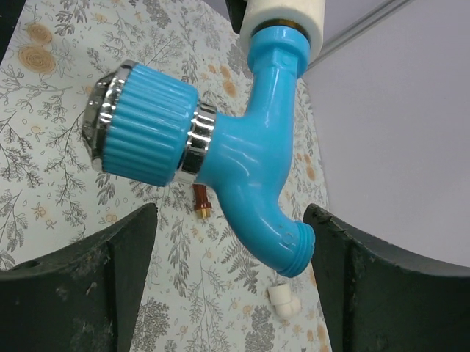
Operator: After mirroring the image horizontally, which of the two has the larger x coordinate, the bright blue faucet or the white fitting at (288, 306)?
Robot: the bright blue faucet
Operator: Coming at the bright blue faucet from the same side as the white fitting: is that the right or left in the camera image?
Robot: right
Operator: To focus on the white fitting instead of the bright blue faucet, should a photographer set the lens farther or nearer?
Robot: farther
Operator: Does the bright blue faucet miss out on being the more distant of it and the white fitting from the lens?
Robot: yes
